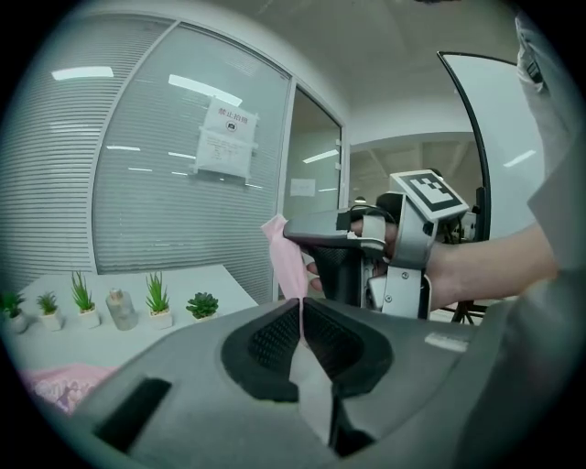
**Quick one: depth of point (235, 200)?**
783mm

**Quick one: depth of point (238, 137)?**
712mm

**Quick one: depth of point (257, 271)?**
951mm

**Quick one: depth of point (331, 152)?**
1550mm

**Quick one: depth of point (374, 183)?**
4129mm

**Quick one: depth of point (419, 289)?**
80mm

